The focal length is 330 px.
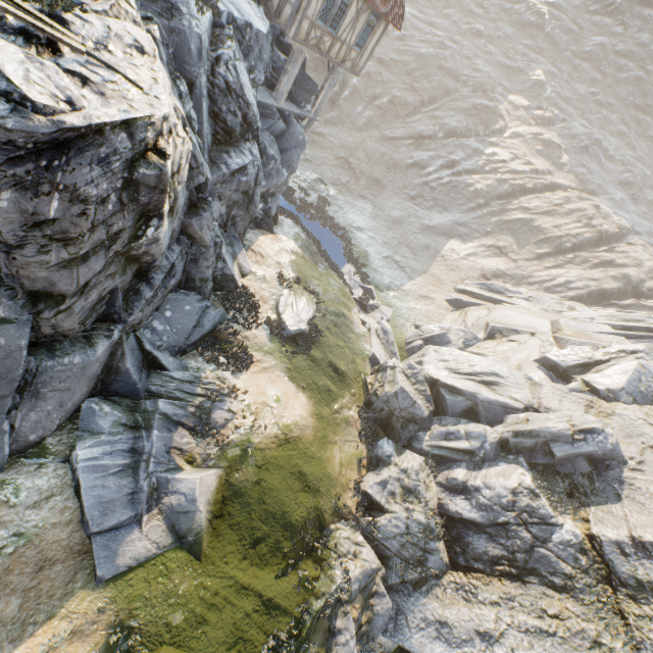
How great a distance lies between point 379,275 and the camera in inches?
1064

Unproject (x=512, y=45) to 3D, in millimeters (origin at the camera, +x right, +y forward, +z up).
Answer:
(34646, 60750, 52302)

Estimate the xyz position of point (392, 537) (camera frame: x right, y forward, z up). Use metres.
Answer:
(2.43, 12.05, -7.78)

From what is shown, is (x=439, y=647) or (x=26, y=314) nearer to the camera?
(x=26, y=314)

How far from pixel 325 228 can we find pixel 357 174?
410 inches

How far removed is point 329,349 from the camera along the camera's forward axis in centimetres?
1684

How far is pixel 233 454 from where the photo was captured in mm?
9930

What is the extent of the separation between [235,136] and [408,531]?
16.5 metres

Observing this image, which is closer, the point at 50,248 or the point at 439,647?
the point at 50,248

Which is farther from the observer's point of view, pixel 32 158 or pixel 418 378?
pixel 418 378

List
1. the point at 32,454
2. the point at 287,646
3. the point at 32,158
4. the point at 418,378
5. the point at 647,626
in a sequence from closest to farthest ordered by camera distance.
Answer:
the point at 32,158
the point at 32,454
the point at 287,646
the point at 647,626
the point at 418,378

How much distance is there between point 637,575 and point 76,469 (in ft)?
53.5

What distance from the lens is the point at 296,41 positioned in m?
15.6

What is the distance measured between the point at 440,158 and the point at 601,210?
22.0 meters

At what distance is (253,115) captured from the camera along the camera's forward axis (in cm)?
1325

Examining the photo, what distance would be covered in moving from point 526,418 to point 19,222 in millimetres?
17861

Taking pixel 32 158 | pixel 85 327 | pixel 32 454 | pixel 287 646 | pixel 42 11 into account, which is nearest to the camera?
pixel 32 158

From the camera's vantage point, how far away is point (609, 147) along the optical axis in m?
57.9

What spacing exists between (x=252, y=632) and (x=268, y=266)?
14345mm

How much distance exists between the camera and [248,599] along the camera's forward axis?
8367mm

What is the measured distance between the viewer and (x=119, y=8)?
629cm

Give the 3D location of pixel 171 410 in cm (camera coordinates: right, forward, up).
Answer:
(-441, 930, -240)

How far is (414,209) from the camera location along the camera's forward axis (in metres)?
35.1
